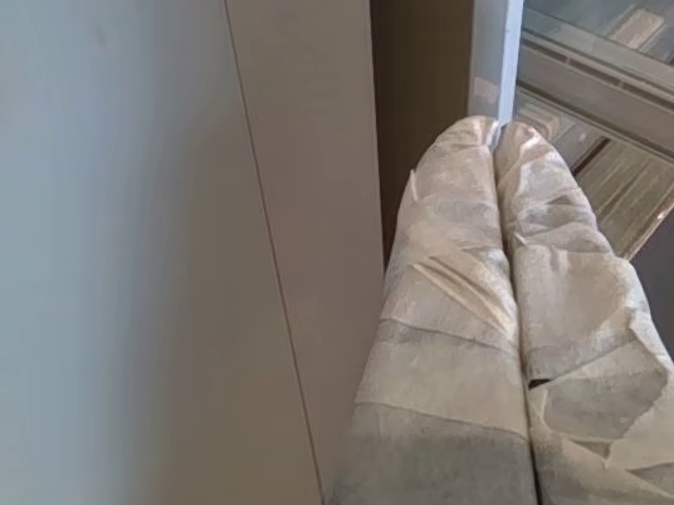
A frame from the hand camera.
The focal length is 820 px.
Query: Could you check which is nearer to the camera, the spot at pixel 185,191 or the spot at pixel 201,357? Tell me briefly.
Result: The spot at pixel 185,191, by the look of it.
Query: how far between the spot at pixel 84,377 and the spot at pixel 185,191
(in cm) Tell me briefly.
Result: About 6.5 cm, straight-line.
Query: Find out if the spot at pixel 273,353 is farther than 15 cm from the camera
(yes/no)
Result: Yes.
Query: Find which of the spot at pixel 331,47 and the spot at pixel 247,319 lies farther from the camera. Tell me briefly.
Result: Probably the spot at pixel 247,319.
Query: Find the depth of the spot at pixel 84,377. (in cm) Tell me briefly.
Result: Around 26.3 cm.
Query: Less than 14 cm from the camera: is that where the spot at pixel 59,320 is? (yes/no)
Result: No.
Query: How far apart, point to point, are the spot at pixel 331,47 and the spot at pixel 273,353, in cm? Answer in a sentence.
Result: My estimate is 13.2 cm.
